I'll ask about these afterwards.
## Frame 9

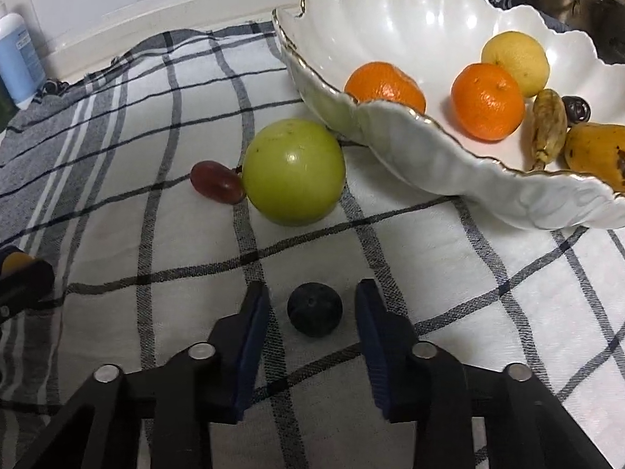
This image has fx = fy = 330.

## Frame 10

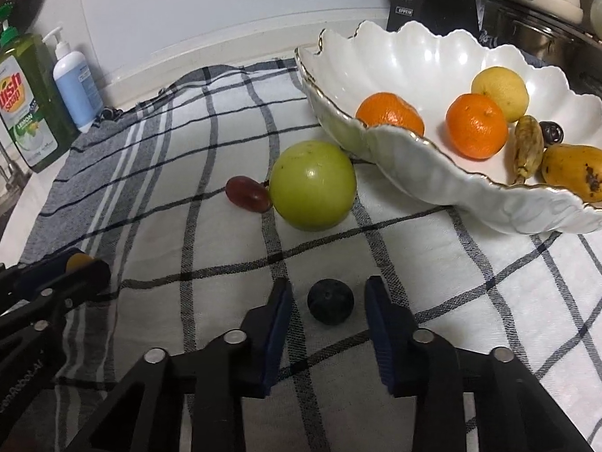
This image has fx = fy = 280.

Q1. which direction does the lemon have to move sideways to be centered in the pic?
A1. left

